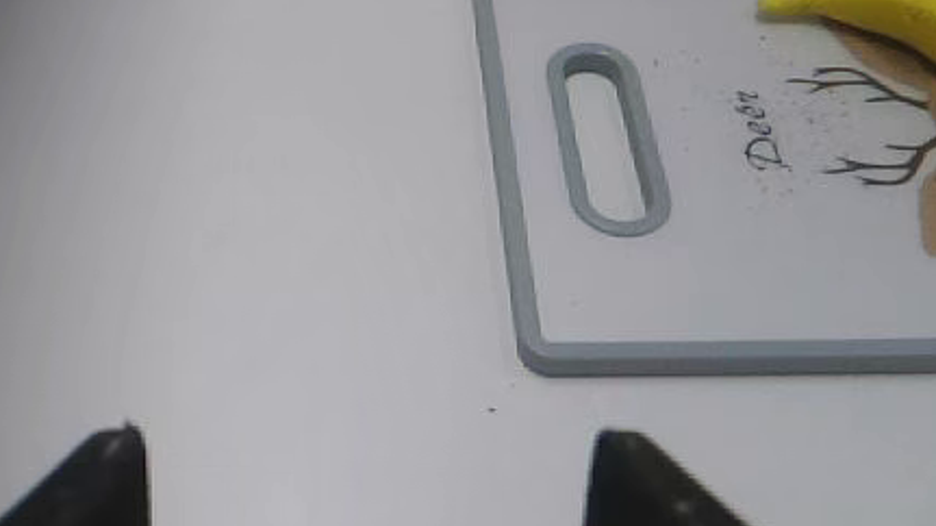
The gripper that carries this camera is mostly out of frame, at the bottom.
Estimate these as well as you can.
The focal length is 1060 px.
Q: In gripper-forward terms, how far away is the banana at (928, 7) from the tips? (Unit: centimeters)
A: 36.2 centimeters
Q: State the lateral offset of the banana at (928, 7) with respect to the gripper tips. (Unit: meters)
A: Right 0.243 meters
